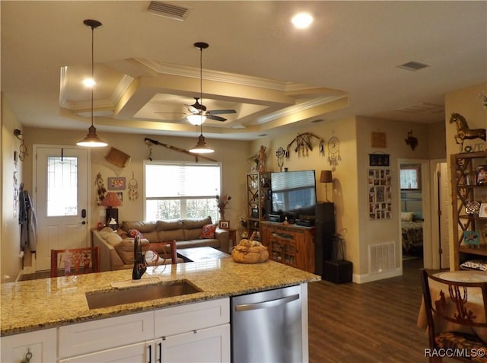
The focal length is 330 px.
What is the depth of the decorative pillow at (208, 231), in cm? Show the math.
Endpoints: (200, 231), (215, 231)
Actual size ~ 30.6 cm
Size in the image = 215 - 200 = 15 px
Depth = focal length * actual size / size in the image = 330 * 30.6 / 15 = 673.2 cm
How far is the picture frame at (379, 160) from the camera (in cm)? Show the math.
Endpoints: (368, 160), (389, 160)
Actual size ~ 34.6 cm
Size in the image = 389 - 368 = 21 px
Depth = focal length * actual size / size in the image = 330 * 34.6 / 21 = 543.7 cm
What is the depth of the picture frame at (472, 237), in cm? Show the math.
Endpoints: (463, 239), (480, 239)
Actual size ~ 18.8 cm
Size in the image = 480 - 463 = 17 px
Depth = focal length * actual size / size in the image = 330 * 18.8 / 17 = 364.9 cm
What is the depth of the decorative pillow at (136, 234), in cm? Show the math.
Endpoints: (127, 233), (142, 234)
Actual size ~ 26.3 cm
Size in the image = sqrt((142 - 127)**2 + (234 - 233)**2) = 15 px
Depth = focal length * actual size / size in the image = 330 * 26.3 / 15 = 578.6 cm
